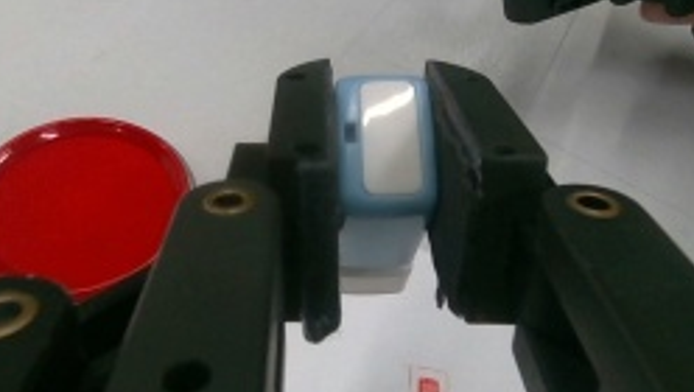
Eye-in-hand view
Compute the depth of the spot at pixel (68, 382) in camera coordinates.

About 62mm

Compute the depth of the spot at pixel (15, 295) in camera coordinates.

About 63mm

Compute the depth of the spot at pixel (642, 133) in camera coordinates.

About 306mm

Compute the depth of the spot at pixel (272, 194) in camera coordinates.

About 81mm

